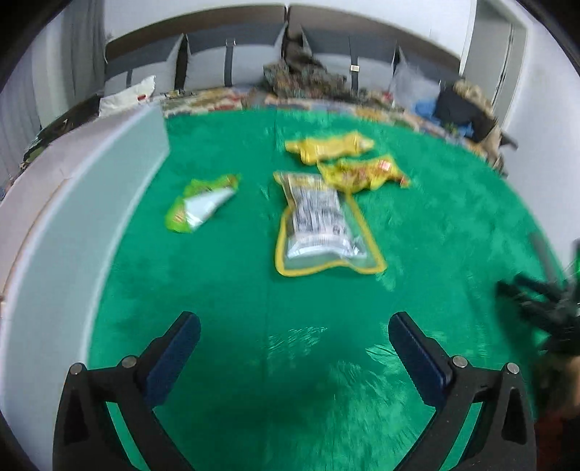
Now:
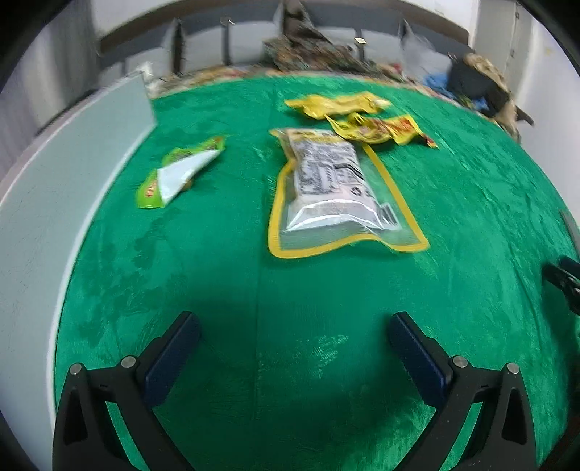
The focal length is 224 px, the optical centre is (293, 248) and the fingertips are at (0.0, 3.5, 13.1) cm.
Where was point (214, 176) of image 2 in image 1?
[230, 210]
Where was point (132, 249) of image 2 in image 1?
[166, 263]
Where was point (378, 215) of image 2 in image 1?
[350, 247]
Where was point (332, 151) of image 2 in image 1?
[320, 197]
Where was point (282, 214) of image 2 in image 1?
[284, 244]
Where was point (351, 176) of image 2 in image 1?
[333, 218]
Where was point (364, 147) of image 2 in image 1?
[346, 191]
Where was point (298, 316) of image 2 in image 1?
[295, 316]
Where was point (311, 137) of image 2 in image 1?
[305, 185]
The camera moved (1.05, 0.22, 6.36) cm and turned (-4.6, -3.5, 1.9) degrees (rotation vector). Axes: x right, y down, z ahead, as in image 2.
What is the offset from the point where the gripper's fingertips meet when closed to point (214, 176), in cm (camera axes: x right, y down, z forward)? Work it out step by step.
In image 1: (230, 210)
Lens distortion: too large to triangulate
Depth by eye: about 18.0 cm
Right of the camera: about -6.9 cm
Down from the camera: about -6.3 cm
Offset = (right, down, depth) - fingertips = (-6.9, -6.3, 18.0) - (0.0, 3.5, 13.1) = (-6.9, -9.8, 4.9) cm
Between the fingers? no
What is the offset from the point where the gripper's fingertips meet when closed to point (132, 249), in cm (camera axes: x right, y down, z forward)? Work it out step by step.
In image 1: (166, 263)
Lens distortion: too large to triangulate
Depth by eye: about 13.8 cm
Right of the camera: about -12.2 cm
Down from the camera: about 0.1 cm
Offset = (right, down, depth) - fingertips = (-12.2, 0.1, 13.8) - (0.0, 3.5, 13.1) = (-12.2, -3.4, 0.7) cm
Between the fingers? no
